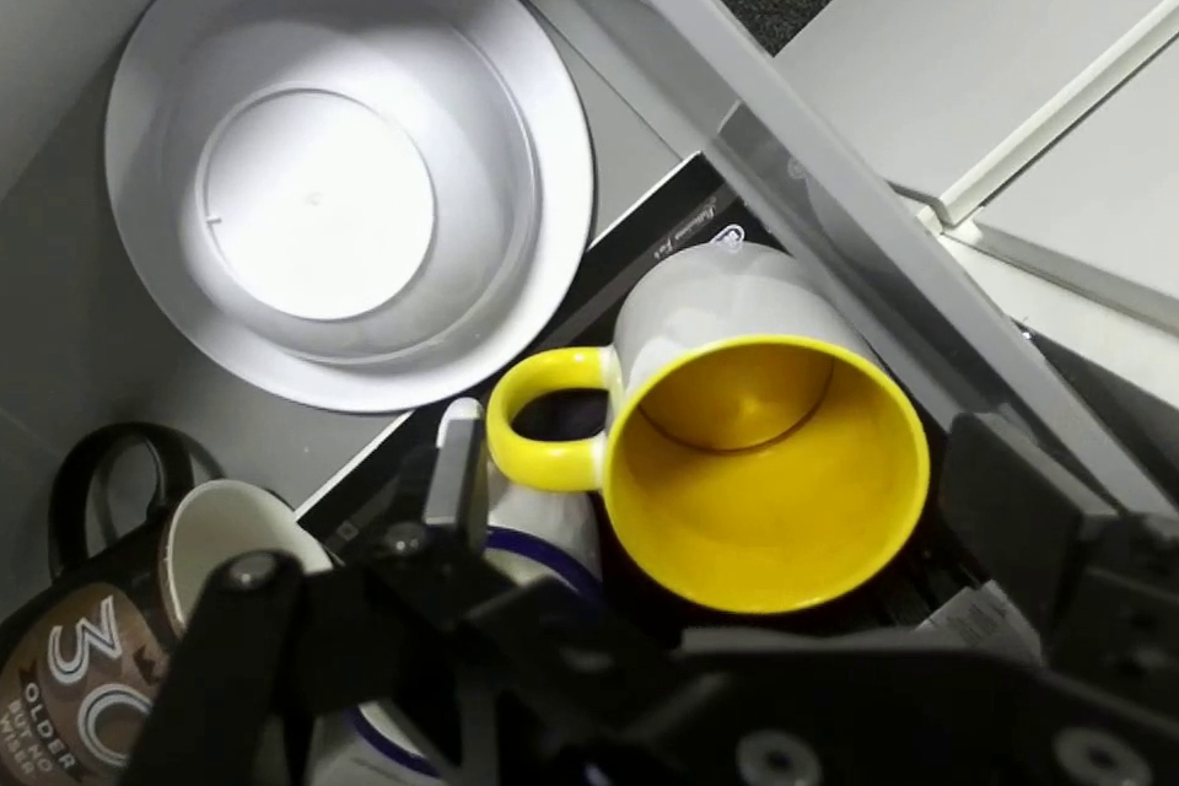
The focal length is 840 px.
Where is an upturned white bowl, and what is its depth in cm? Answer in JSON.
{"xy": [313, 203], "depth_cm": 24.9}
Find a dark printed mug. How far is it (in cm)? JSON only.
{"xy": [68, 662], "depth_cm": 26.3}
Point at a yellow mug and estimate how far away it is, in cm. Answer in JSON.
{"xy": [768, 490], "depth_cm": 27.5}
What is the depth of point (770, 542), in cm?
25.2
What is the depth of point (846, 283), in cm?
29.4
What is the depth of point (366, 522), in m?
0.331
